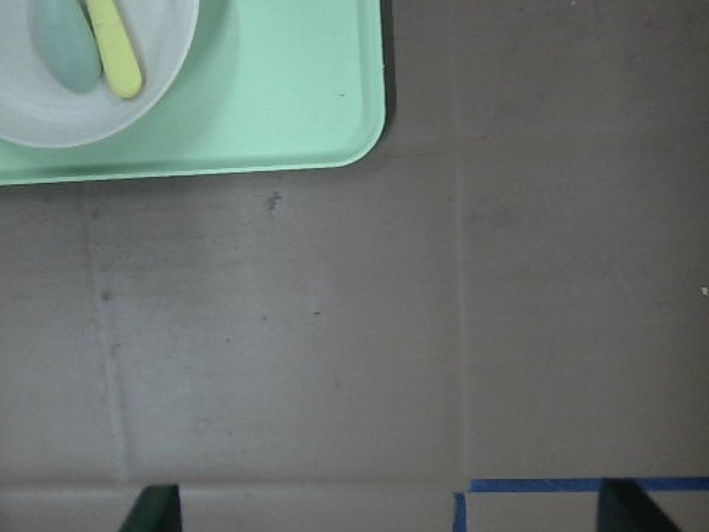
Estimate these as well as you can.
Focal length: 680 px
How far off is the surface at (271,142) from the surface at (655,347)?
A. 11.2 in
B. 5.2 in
A. 11.2 in
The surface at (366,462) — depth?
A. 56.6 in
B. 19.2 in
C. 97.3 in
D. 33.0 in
B. 19.2 in
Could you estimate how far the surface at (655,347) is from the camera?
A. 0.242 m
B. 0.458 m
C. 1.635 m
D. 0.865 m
B. 0.458 m
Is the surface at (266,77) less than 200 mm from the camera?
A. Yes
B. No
B. No
